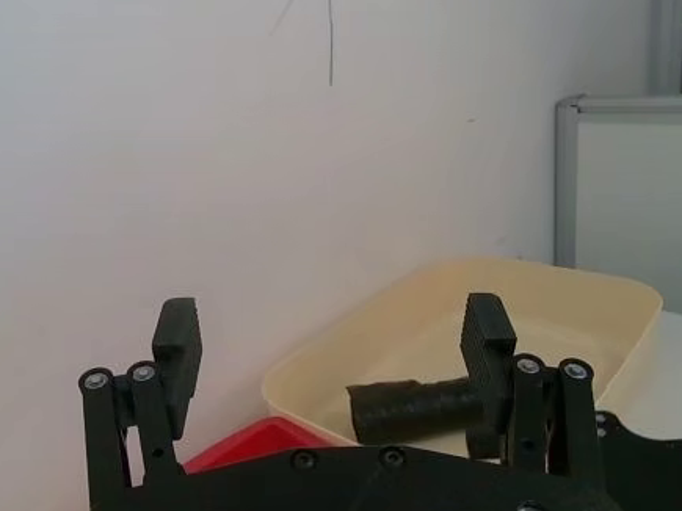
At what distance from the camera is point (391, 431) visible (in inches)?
22.22

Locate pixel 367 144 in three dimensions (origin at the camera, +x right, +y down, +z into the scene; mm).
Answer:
(28, -116, 653)

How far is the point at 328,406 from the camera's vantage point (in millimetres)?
630

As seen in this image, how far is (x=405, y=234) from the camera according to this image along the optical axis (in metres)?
0.73

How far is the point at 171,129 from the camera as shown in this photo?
478 mm

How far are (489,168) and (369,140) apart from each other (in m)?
0.25

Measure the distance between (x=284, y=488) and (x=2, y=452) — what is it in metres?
0.38

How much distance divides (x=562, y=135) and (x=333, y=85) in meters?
0.47

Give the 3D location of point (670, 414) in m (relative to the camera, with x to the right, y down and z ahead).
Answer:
(0.322, 0.156, 0.612)

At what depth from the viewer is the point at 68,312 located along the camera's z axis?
44.1 centimetres

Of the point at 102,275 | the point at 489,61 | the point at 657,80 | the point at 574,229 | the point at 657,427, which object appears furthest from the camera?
the point at 657,80

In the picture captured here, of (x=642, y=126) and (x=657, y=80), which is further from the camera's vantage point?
(x=657, y=80)

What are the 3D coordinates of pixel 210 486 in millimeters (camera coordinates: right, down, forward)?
(-25, 44, 116)

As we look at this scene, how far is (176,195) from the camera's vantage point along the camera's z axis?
500mm

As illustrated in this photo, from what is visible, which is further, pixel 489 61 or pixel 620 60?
pixel 620 60

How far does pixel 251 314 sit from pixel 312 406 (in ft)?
0.37

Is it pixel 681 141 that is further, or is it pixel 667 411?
pixel 681 141

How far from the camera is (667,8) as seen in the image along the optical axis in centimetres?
113.9

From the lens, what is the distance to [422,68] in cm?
69.2

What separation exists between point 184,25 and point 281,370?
0.32m

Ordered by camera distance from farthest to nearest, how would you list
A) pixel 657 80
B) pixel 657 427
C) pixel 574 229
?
pixel 657 80 → pixel 574 229 → pixel 657 427

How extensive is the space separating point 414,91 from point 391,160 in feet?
0.27

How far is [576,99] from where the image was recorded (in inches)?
35.90
